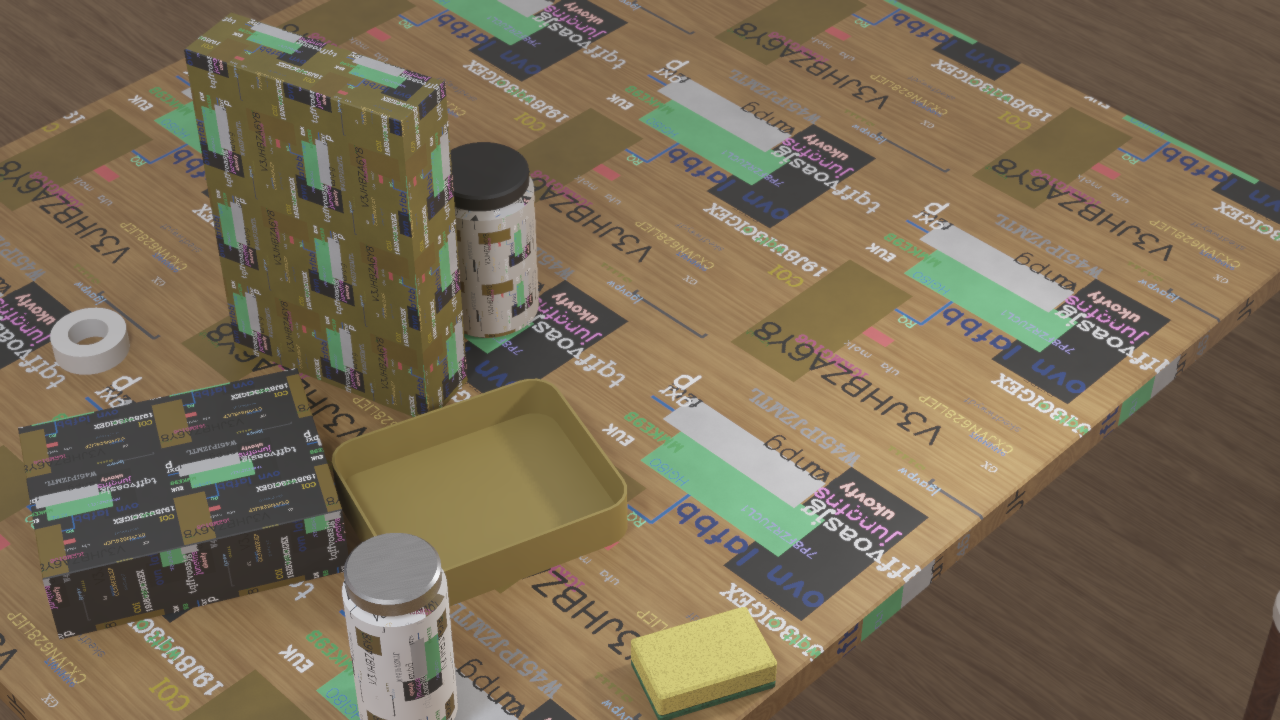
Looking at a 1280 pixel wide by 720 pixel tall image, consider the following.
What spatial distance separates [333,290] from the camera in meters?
1.588

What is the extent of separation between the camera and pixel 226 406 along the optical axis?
1.552 meters

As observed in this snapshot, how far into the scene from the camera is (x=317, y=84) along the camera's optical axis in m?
1.472

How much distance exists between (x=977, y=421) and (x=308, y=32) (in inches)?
31.37

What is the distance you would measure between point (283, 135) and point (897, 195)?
0.587 metres

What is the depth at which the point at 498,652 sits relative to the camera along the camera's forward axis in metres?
1.460

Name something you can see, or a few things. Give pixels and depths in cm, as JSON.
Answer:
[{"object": "tray", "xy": [487, 486], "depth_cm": 157.5}]

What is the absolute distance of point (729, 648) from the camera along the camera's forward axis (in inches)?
56.22

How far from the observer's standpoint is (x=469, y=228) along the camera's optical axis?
1623 millimetres

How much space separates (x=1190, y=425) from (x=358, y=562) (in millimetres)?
1928

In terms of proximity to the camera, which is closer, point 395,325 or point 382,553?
point 382,553

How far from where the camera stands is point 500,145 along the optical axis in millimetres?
1656

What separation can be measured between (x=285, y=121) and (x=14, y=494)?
0.353 m

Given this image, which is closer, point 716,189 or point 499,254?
point 499,254

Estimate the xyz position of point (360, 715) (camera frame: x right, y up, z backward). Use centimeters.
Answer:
(-18.6, -23.6, -140.2)

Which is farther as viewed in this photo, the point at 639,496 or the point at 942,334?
the point at 942,334

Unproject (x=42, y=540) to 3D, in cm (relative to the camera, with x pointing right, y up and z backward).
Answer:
(-41.2, -12.4, -145.2)

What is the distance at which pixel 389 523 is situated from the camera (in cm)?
154.7
